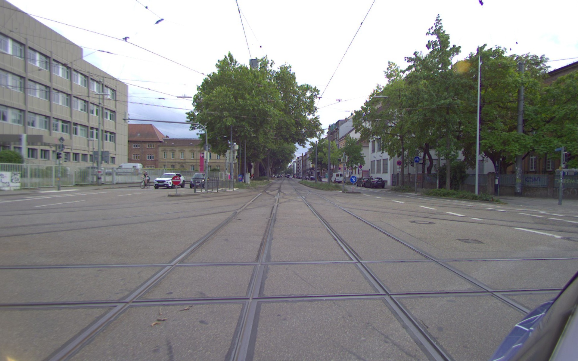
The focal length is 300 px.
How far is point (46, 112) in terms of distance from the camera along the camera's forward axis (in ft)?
156

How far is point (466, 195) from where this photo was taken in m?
21.5

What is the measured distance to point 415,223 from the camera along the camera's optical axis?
9.24 m

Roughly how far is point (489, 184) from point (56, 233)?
29.5 meters

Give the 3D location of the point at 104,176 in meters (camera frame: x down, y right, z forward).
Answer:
(-0.08, -21.11, 34.85)

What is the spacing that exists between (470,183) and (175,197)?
26.1 m

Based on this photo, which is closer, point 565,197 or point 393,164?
point 565,197

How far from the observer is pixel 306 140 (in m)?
55.9

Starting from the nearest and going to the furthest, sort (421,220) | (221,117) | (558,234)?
(558,234)
(421,220)
(221,117)

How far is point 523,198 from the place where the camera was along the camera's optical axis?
20.8 meters

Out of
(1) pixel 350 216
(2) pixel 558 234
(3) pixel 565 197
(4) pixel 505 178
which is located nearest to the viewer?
(2) pixel 558 234

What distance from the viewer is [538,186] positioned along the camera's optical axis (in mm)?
22970

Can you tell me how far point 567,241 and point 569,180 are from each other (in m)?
20.5

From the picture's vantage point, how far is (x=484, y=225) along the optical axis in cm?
911

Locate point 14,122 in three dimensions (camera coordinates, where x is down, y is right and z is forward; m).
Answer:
(-7.50, -38.48, 42.55)

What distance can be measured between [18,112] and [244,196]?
146ft

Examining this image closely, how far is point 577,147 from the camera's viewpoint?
65.2 ft

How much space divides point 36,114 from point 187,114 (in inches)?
1122

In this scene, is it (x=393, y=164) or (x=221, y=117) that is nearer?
(x=221, y=117)

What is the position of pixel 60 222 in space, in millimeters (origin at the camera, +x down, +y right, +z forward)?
(1238, -6419, 8541)

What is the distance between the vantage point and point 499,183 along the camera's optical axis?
2416 cm

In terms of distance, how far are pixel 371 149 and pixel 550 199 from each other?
1509 inches

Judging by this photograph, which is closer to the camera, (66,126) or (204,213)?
(204,213)
